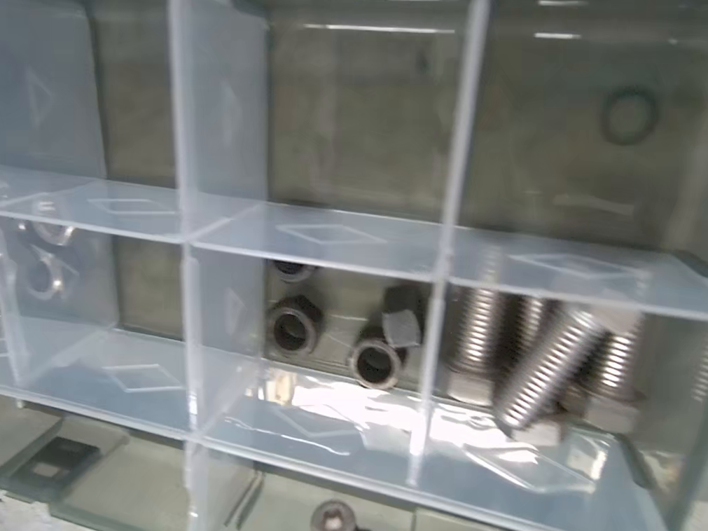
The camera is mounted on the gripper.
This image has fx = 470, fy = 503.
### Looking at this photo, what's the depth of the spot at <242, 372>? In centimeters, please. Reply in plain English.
Measured from the camera, the spot at <242, 372> is 18.4 centimeters away.

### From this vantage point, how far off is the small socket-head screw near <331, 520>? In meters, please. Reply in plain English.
From the lens, the small socket-head screw near <331, 520> is about 0.088 meters away.

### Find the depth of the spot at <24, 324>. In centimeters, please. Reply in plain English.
From the lens, the spot at <24, 324> is about 17.3 centimeters away.

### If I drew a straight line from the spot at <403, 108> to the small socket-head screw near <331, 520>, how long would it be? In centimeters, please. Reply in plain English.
Measured in 3D, the distance from the spot at <403, 108> to the small socket-head screw near <331, 520> is 12.4 centimeters.

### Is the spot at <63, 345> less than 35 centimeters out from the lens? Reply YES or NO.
YES

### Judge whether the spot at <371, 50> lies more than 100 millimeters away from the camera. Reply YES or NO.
YES

